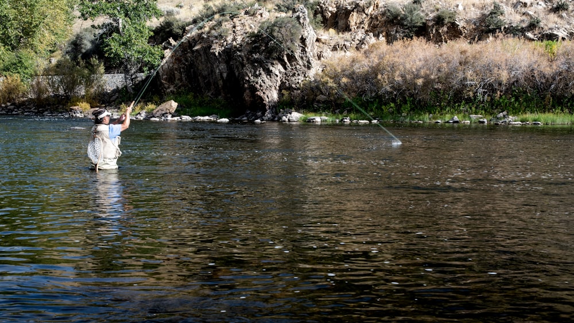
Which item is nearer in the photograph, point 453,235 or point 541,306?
point 541,306

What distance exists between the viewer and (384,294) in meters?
6.27

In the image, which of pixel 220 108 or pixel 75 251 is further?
pixel 220 108

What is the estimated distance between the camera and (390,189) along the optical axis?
526 inches

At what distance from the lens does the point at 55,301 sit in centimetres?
607

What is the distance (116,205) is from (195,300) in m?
5.80

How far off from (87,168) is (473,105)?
33.3 metres

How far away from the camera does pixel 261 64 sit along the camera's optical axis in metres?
52.7

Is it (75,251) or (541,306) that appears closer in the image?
(541,306)

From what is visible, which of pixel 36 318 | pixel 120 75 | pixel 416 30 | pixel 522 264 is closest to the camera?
pixel 36 318

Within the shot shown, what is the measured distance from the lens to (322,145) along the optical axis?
25.2 meters

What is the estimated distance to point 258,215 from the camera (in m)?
10.4

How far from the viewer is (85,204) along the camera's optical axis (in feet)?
37.7

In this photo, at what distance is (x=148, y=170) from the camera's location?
54.8ft

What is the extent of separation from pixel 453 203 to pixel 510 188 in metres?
2.53

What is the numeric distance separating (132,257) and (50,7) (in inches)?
2488

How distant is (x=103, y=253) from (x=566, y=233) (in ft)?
21.3

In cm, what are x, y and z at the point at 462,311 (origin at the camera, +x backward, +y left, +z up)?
(-578, -164, -139)

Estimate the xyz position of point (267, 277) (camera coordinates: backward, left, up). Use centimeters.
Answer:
(-683, 21, -128)

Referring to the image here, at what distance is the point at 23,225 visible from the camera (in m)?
9.59

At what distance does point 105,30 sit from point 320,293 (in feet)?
194

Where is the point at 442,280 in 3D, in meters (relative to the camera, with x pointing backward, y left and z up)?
(-6.72, -1.69, -1.29)

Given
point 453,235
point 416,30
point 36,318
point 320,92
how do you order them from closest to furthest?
point 36,318 → point 453,235 → point 320,92 → point 416,30
